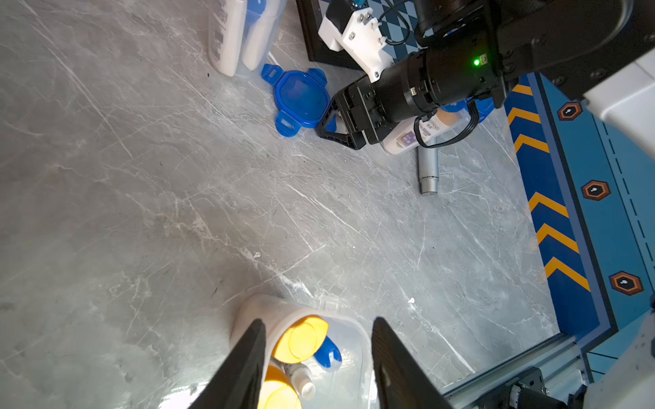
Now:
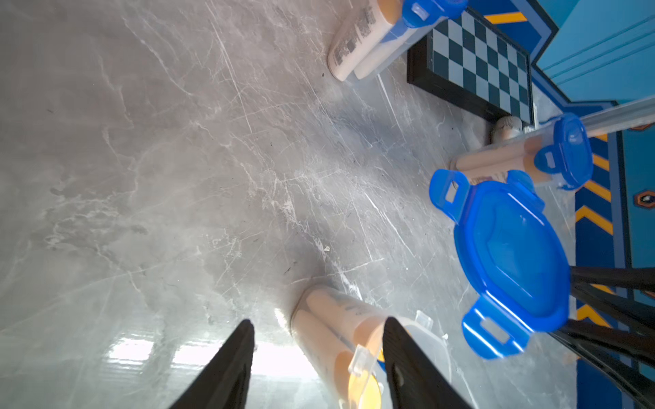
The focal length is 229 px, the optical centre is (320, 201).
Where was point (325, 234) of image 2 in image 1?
[251, 240]
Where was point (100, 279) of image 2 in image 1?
out of view
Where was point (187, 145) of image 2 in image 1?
[49, 192]
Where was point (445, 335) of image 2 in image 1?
[411, 300]
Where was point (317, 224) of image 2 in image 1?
[239, 232]
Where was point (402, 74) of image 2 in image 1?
[302, 53]
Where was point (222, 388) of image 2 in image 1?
on the gripper
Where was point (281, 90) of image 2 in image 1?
[160, 103]
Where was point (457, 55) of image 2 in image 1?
hidden
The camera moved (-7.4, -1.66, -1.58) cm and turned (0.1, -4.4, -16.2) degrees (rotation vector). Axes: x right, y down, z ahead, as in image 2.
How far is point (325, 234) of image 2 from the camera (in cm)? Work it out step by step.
Same point in image 1: (251, 240)
Lens distortion: small
Without the rotation = (251, 240) rotated by (-0.1, 4.4, 16.2) degrees = (262, 222)
Disparity in x = 262 - 325 = -63 px
Pixels from centre = 262 - 320 = -58 px
Depth = (focal length × move right - pixels from centre × move ahead) / disparity = (229 × (-7.4) - (-58) × (-1.58)) / (-63) = (-1694.6 - 91.64) / (-63) = -1786.24 / (-63) = 28.4 cm
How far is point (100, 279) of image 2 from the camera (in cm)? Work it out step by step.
Same point in image 1: out of view, so can't triangulate
Depth ≈ 19.2 cm
